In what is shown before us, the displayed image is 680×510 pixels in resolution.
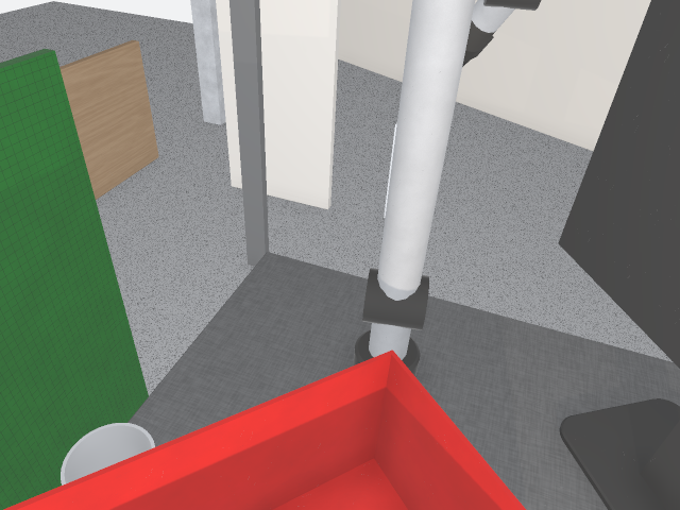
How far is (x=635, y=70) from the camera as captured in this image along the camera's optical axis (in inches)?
21.20

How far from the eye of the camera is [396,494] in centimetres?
53.2

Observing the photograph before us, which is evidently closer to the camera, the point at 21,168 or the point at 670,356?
the point at 670,356

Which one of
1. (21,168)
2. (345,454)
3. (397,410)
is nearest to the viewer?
(397,410)

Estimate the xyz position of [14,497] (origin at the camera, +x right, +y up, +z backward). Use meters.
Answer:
(-0.593, -0.442, -0.940)

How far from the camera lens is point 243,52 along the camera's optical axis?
1.539 metres

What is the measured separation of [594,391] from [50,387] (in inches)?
35.98

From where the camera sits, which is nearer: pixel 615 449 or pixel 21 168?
pixel 615 449

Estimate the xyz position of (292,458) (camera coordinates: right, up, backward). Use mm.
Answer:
(-44, -188, -477)

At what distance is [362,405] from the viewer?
48.7 centimetres

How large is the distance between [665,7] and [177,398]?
0.661 m

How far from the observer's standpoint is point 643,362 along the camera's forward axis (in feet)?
2.297

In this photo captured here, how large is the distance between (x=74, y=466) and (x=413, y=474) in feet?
0.994

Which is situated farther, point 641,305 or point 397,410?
point 641,305

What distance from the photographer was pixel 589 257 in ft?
2.089

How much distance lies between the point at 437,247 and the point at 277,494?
1795mm

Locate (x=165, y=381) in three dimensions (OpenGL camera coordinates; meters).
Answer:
(-0.214, -0.156, -0.632)

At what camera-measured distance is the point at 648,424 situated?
0.609 m

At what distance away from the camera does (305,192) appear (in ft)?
7.823

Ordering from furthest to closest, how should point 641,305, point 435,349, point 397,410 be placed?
point 435,349
point 641,305
point 397,410

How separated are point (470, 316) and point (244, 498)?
41.7 centimetres

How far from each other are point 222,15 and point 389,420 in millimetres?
1962

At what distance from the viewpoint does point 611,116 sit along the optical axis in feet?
1.895
